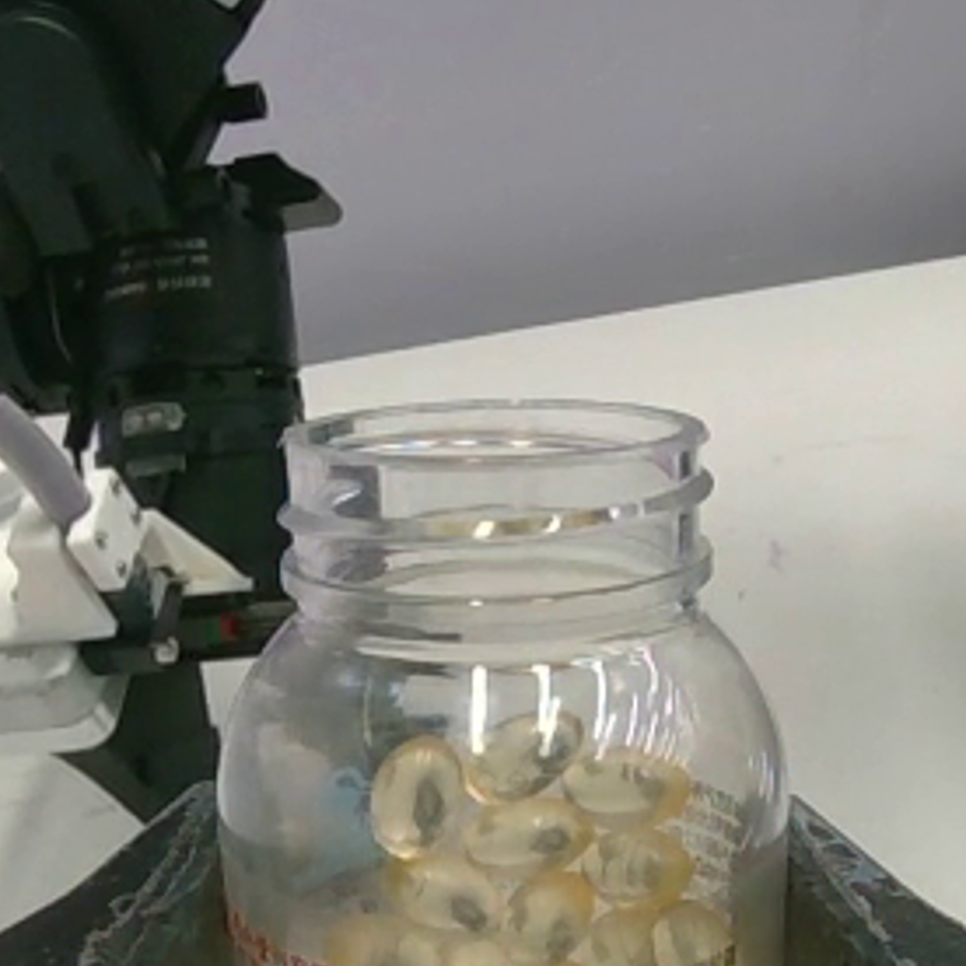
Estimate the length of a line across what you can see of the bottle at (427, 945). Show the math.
True size ≈ 4.6 cm
Endpoints: (232, 945), (778, 945)
Apparent size = 778 − 232 = 546 px
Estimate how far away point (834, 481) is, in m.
0.537
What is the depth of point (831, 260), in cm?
69.7
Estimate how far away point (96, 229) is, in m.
0.334
